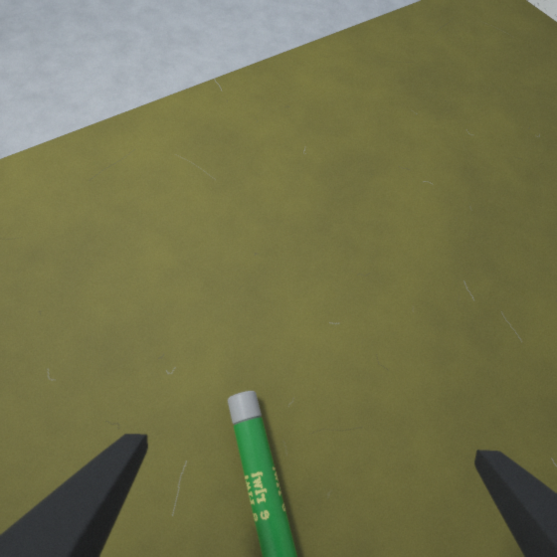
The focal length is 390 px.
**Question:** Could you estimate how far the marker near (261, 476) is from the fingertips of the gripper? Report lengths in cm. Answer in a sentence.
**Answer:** Right now, the marker near (261, 476) is 8.1 cm from the gripper tips.

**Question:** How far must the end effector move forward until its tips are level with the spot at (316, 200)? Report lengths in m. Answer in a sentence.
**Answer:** The approach-axis offset between the TCP and the spot at (316, 200) is 0.184 m.

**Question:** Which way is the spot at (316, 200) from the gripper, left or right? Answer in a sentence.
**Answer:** To grasp the spot at (316, 200), the jaws have to slide right.

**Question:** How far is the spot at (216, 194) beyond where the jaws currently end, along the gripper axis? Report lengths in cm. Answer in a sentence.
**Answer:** In the gripper's forward direction, the gap from the tips to the spot at (216, 194) measures 17.6 cm.

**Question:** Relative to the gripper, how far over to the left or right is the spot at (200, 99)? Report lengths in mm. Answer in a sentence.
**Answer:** Centering the tool tip on the spot at (200, 99) calls for a sideways translation of 78 mm left.

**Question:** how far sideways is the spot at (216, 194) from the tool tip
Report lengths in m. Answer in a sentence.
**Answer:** Lining my fingers up with the spot at (216, 194) takes a sideways move of 0.058 m left.

